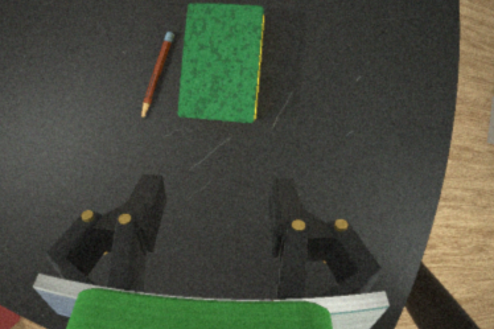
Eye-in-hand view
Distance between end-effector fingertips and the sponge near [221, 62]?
0.134 meters.
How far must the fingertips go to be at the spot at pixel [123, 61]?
0.208 meters.
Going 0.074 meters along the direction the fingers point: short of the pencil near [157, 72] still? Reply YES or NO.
YES.
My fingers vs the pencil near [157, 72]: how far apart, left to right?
Left by 0.068 meters.
